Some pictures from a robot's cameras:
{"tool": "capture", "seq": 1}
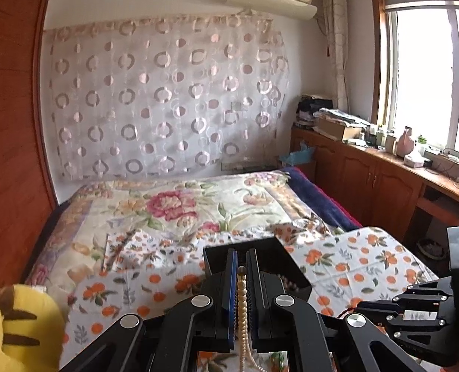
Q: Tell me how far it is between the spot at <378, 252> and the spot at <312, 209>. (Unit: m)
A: 0.758 metres
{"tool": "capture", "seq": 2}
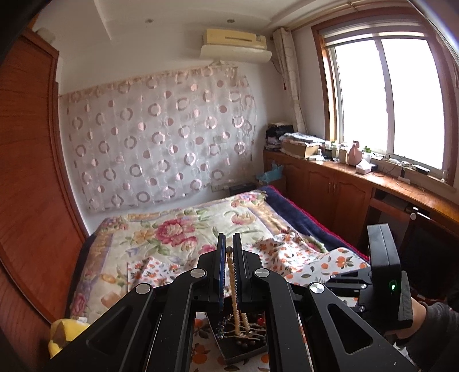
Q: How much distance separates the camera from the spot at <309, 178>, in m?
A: 1.620 metres
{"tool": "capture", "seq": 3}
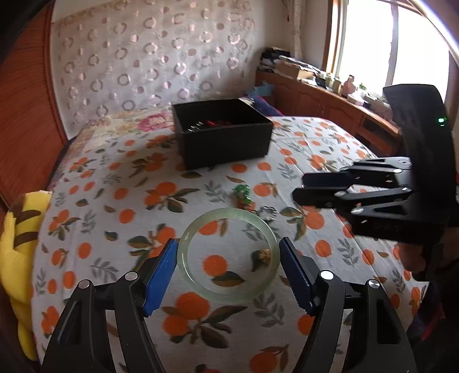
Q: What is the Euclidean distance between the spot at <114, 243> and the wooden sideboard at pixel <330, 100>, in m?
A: 1.622 metres
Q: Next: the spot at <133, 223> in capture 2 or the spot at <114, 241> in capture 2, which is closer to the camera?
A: The spot at <114, 241> in capture 2
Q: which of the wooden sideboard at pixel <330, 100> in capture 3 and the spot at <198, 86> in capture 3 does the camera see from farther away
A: The spot at <198, 86> in capture 3
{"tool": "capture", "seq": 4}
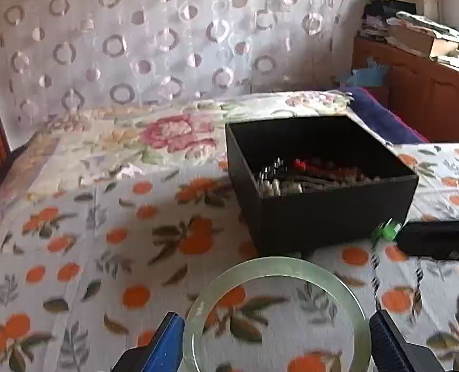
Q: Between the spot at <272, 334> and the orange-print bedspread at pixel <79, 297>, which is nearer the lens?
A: The spot at <272, 334>
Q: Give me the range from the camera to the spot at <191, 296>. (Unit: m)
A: 0.207 metres
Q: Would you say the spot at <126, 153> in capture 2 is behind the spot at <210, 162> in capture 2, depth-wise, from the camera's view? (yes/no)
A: No
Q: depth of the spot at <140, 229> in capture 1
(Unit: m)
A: 0.911 metres
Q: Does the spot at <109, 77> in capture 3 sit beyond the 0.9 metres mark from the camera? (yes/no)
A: Yes
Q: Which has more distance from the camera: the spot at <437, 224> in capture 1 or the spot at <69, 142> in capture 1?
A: The spot at <69, 142> in capture 1
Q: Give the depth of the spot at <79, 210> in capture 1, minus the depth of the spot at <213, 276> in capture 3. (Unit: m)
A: 0.853 metres
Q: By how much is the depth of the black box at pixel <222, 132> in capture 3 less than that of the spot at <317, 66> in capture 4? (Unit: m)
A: 1.887 metres
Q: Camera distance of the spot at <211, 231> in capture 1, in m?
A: 0.949 metres
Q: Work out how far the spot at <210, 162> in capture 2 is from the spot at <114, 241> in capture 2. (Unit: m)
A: 1.437 metres
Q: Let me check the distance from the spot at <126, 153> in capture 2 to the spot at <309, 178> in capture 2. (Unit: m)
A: 1.945 metres
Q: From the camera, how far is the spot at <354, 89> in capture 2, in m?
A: 1.255 metres
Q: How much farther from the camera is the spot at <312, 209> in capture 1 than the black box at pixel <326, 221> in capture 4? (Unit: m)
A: 0.933 metres
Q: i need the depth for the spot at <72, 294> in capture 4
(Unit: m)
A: 0.214 metres
